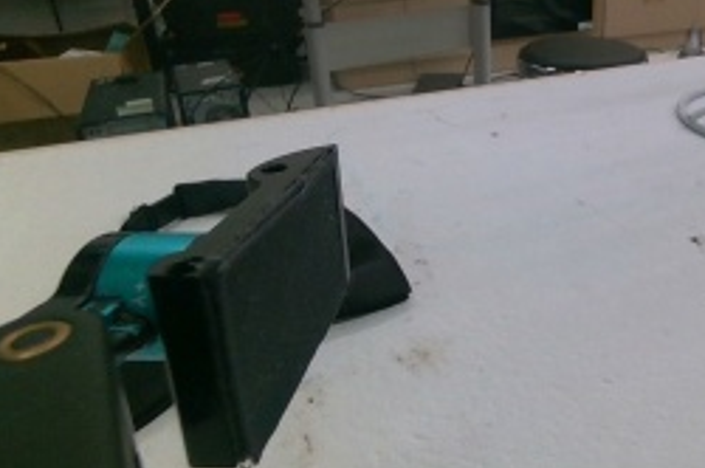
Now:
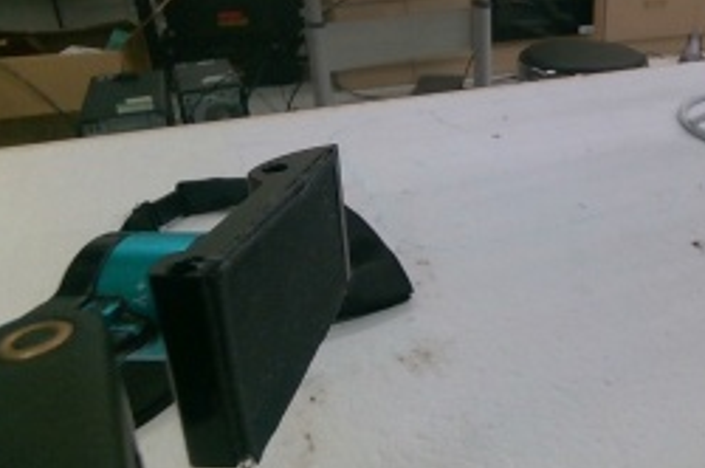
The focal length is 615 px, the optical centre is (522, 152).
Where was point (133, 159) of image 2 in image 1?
[132, 162]
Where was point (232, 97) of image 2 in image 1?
[232, 98]
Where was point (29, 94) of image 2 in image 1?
[29, 98]
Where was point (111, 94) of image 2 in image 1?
[111, 97]
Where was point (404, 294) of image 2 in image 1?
[403, 294]
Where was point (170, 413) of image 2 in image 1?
[169, 414]
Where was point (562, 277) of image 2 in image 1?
[561, 275]
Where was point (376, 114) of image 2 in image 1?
[374, 113]
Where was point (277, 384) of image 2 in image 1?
on the gripper
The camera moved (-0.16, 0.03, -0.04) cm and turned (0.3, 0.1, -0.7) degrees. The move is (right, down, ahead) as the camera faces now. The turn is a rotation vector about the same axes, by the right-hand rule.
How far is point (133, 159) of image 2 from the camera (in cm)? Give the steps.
In image 1: (132, 162)
Lens distortion: small
With the camera's turn undone = (132, 162) rotated by (-0.3, -0.1, 0.7) degrees = (130, 160)
Parallax in x = 130 - 133 = -3 px, too small to triangulate
Estimated depth ~ 33.8 cm
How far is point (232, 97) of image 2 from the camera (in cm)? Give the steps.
In image 1: (232, 98)
Lens distortion: small
With the camera's turn undone = (232, 98) rotated by (-0.3, -0.1, 0.7) degrees = (231, 98)
Parallax in x = 231 - 232 = -1 px, too small to triangulate
Estimated depth ~ 153.6 cm
